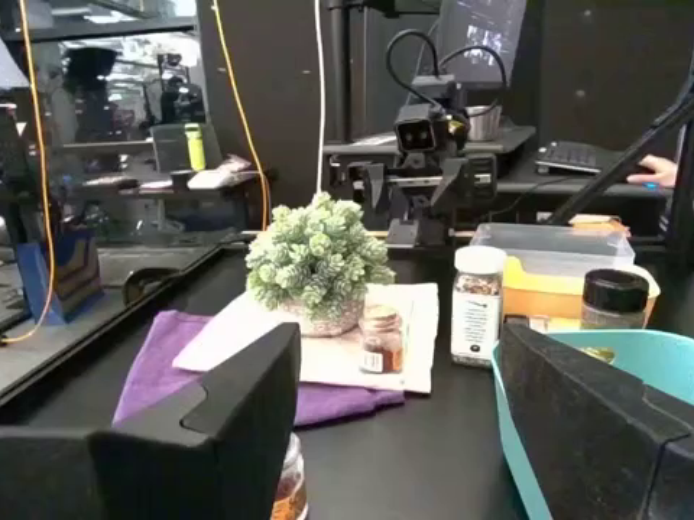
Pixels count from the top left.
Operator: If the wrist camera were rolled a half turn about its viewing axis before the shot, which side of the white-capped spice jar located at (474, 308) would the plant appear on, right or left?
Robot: right
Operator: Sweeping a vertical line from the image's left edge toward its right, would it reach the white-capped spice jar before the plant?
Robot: no
